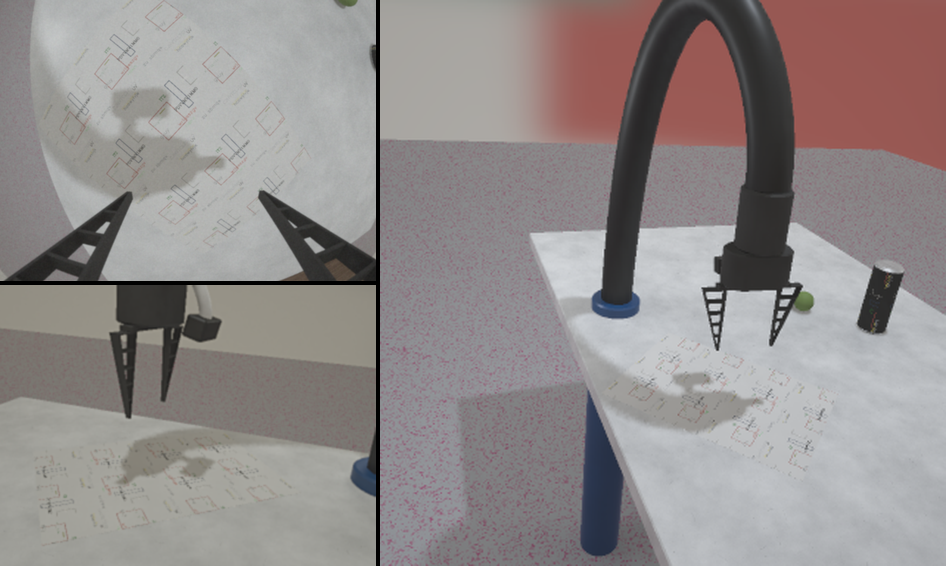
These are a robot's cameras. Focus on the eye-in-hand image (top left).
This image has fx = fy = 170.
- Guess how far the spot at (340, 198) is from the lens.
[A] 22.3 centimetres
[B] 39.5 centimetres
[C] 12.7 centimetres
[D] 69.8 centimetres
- [A]
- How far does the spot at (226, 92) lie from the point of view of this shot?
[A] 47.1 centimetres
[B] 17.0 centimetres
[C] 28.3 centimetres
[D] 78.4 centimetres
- [B]
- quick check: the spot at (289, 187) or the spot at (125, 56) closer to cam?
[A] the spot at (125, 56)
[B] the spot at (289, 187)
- [A]
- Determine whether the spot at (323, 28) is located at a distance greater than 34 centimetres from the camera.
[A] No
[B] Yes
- [A]
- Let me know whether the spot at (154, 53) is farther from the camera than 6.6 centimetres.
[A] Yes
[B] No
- [A]
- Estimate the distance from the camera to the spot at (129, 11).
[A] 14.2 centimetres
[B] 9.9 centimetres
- [A]
